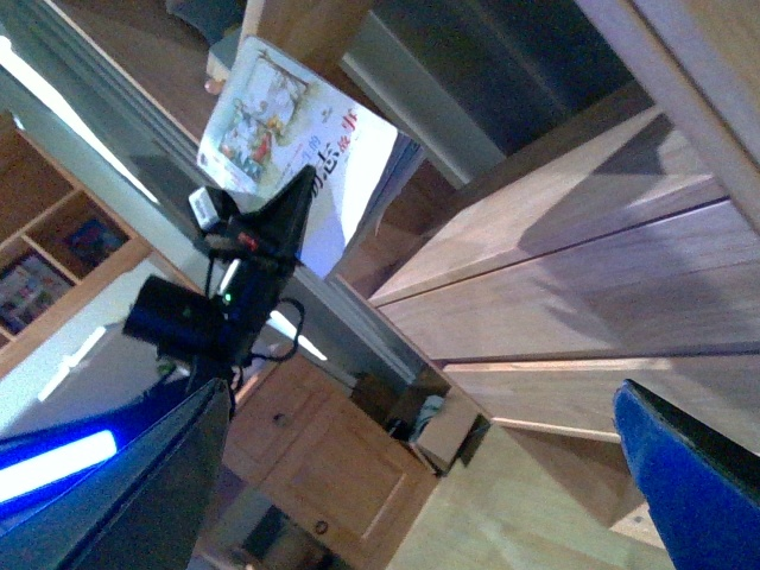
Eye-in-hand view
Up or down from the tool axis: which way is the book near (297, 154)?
Down
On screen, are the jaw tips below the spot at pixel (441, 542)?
Nope
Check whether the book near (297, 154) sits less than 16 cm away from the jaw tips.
Nope
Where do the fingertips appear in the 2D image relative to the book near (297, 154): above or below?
Below
